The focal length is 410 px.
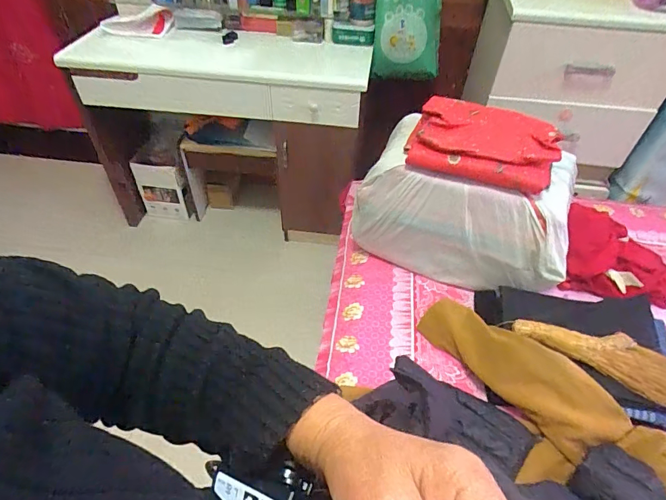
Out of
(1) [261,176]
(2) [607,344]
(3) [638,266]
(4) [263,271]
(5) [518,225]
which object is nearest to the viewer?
(2) [607,344]

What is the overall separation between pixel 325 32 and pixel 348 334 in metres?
1.166

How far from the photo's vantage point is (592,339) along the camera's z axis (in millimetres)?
783

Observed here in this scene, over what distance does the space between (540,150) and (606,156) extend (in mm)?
621

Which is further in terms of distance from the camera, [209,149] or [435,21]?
[209,149]

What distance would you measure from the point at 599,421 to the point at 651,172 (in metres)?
0.904

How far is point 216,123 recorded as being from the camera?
1530 millimetres

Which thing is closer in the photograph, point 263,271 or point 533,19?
point 533,19

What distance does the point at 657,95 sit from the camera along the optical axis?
3.680 ft

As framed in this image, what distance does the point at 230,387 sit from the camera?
257 mm

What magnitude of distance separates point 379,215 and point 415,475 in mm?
854

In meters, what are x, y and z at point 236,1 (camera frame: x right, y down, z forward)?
(-0.338, -0.875, 1.453)

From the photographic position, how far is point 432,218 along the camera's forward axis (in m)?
0.939

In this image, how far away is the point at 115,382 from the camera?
25.8 cm

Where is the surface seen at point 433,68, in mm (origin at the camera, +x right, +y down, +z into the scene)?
(363, -653, 1485)

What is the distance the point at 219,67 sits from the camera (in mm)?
1354

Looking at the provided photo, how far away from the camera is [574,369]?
2.401 feet

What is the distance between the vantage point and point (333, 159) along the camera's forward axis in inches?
60.86

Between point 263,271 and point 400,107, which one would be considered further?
point 263,271

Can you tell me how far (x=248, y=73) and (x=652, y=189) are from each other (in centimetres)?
131.4

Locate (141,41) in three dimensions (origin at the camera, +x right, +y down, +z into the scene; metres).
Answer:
(-0.654, -0.712, 1.407)

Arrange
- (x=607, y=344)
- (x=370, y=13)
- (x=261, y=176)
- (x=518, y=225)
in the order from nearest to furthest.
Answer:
(x=607, y=344) < (x=518, y=225) < (x=370, y=13) < (x=261, y=176)

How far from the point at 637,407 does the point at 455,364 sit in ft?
1.047
